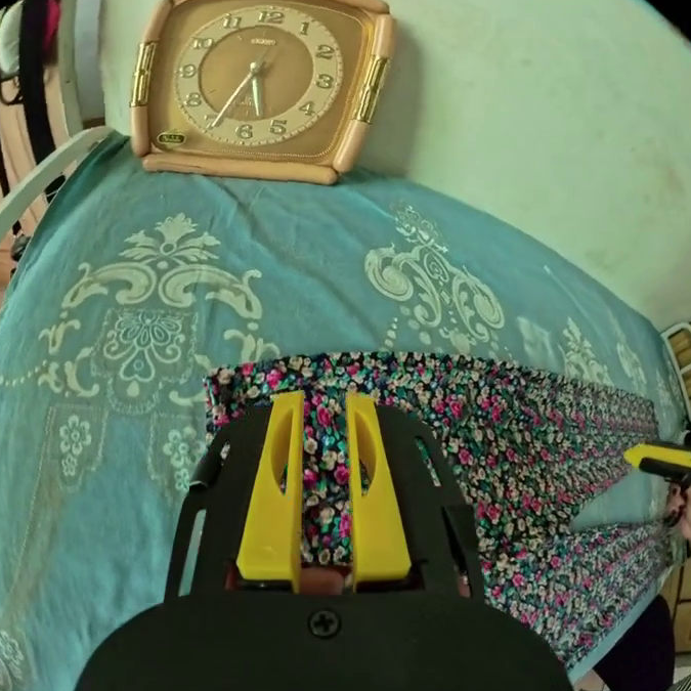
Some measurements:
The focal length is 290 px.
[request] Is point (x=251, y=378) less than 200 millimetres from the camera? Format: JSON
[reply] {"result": false}
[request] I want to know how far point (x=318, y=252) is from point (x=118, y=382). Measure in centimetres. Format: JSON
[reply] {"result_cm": 31.4}
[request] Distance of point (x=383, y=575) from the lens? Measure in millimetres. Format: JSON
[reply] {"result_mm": 53}
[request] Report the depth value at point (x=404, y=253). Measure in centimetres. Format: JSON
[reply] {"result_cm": 48.5}
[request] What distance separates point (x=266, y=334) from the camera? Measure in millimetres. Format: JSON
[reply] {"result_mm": 325}
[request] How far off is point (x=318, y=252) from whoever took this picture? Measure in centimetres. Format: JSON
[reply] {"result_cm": 42.0}
